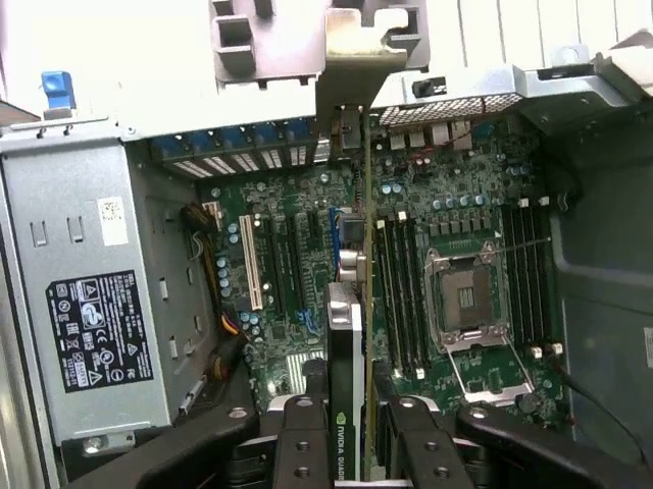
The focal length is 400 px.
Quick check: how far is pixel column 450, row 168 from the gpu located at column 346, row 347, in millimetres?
294 mm
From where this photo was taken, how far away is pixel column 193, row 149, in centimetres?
25.8 cm
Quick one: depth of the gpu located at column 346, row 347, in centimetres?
13.1 cm
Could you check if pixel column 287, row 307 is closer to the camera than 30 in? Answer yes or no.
yes
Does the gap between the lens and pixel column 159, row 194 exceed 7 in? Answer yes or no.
yes
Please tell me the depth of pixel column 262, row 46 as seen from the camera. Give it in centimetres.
37.9 cm
